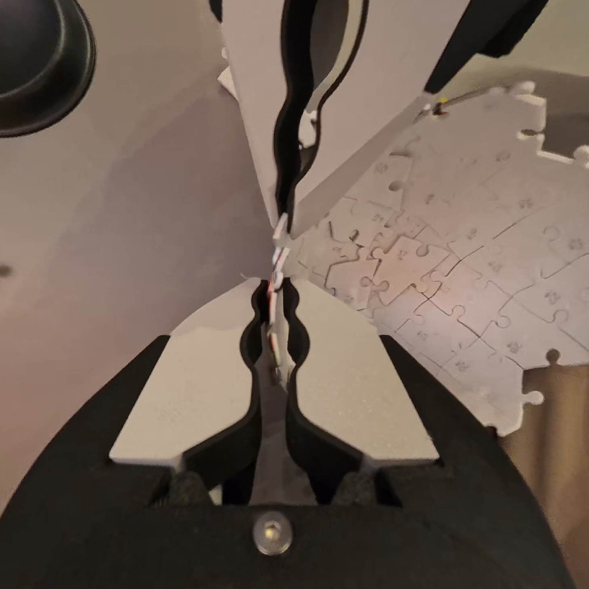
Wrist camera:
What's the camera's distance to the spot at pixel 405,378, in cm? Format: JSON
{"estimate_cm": 8.2}

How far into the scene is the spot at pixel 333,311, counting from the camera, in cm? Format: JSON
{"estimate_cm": 10.5}

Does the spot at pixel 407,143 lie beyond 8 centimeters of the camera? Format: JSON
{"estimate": true}

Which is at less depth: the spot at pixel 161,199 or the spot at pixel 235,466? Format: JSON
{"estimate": "spot at pixel 235,466"}

